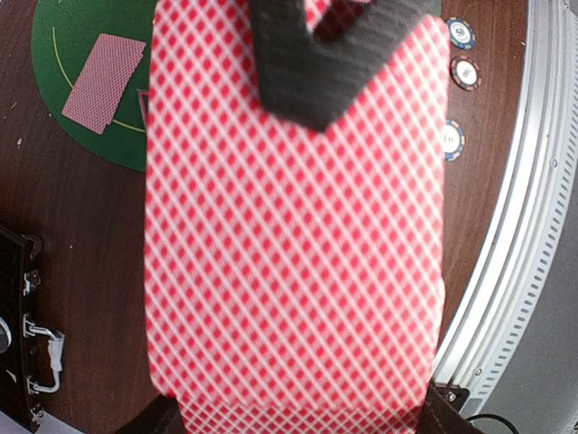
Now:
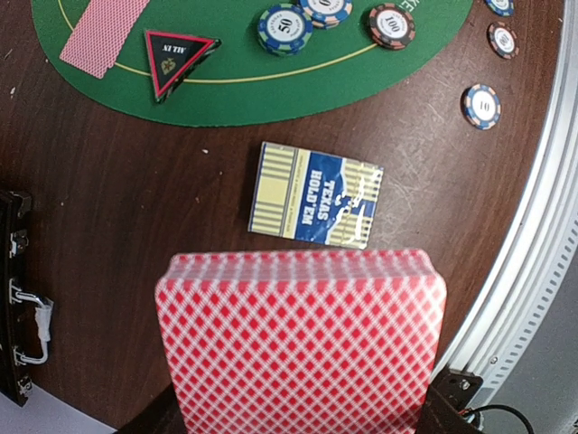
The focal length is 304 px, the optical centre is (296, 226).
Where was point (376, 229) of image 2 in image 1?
hidden
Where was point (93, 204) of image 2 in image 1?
[99, 248]
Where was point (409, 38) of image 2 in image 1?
hidden
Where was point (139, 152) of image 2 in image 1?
[139, 201]
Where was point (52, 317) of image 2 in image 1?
[64, 349]
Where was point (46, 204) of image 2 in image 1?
[55, 247]
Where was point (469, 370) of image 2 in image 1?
[454, 382]
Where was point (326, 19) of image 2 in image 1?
hidden
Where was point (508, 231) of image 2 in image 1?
[480, 251]
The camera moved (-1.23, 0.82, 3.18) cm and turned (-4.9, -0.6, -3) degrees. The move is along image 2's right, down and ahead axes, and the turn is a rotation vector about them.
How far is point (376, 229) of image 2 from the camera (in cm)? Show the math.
Match in image 1: hidden, so can't triangulate
Estimated depth ≈ 24.6 cm
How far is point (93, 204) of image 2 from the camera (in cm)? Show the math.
Match in image 1: (99, 248)
Lens distortion: too large to triangulate
Estimated depth ≈ 22.8 cm
